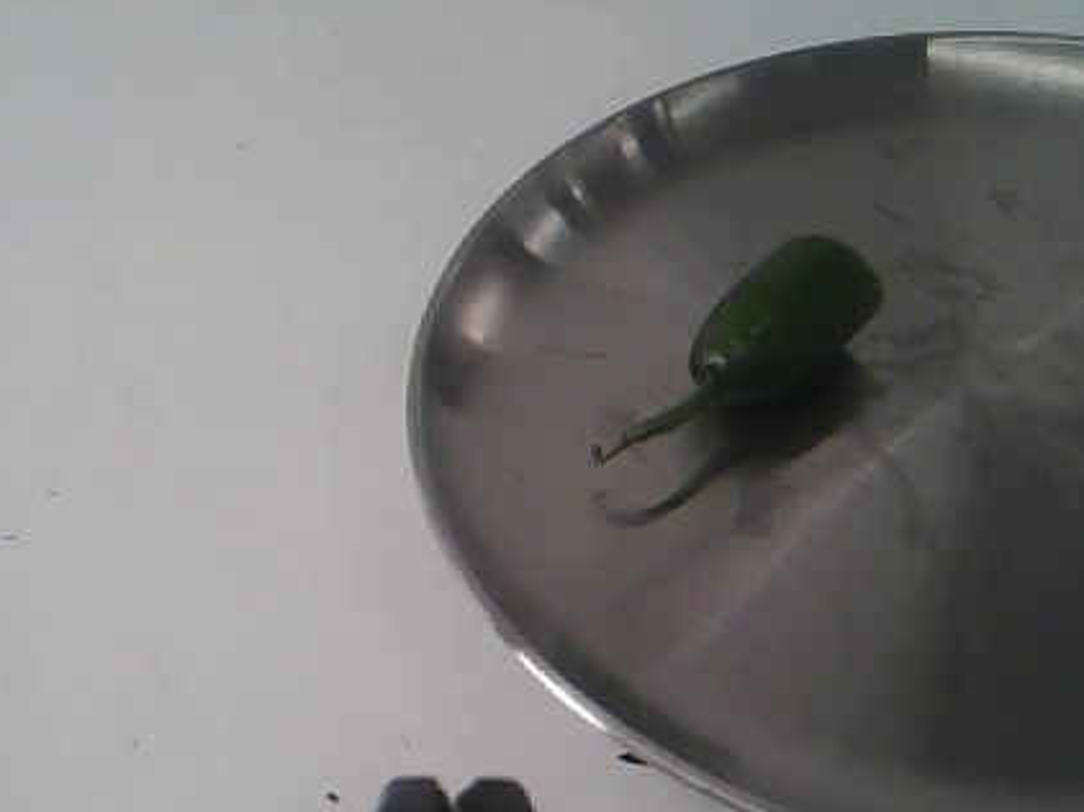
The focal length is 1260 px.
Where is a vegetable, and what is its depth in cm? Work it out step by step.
Position in the image: (789, 312)
Edges: (700, 326), (776, 403)
Apparent span = sqrt((776 - 700)**2 + (403 - 326)**2) = 108 px
Actual span ~ 2.5 cm
Depth = focal length * actual span / apparent span = 1260 * 2.5 / 108 = 29.2 cm
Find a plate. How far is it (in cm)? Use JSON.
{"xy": [905, 671], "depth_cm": 24.6}
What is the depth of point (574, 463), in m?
0.29
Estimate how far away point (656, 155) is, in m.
0.35
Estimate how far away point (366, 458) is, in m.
0.31
